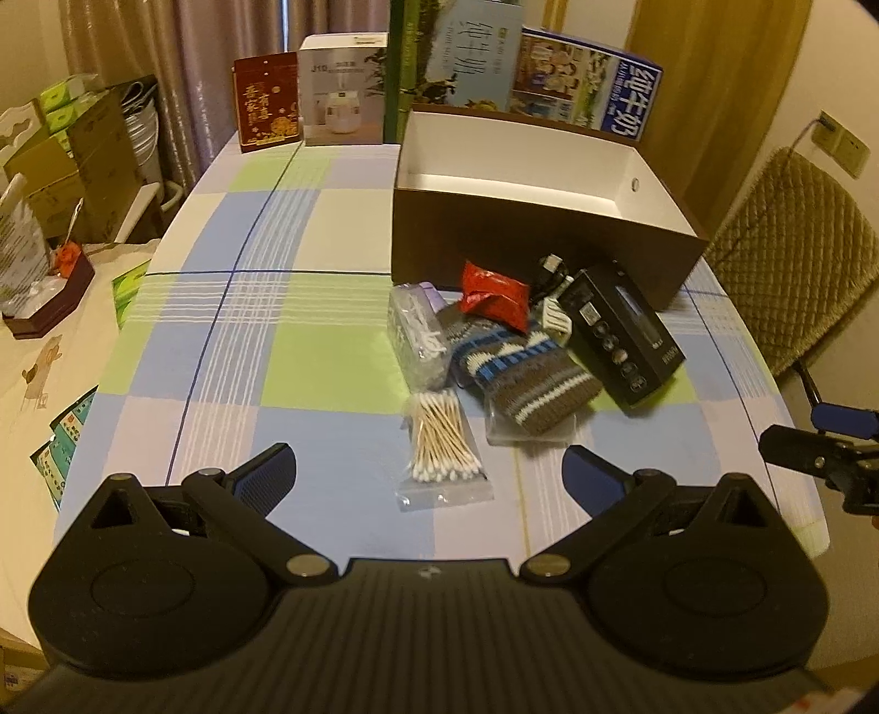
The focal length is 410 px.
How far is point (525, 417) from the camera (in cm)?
29.7
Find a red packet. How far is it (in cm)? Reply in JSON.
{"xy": [494, 294], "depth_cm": 33.9}
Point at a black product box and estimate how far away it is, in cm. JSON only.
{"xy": [623, 335], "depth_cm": 33.4}
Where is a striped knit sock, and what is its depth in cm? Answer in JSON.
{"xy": [522, 374], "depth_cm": 31.5}
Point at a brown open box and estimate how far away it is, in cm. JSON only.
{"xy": [527, 243], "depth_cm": 38.7}
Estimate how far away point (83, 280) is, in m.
0.745
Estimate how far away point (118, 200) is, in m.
0.952
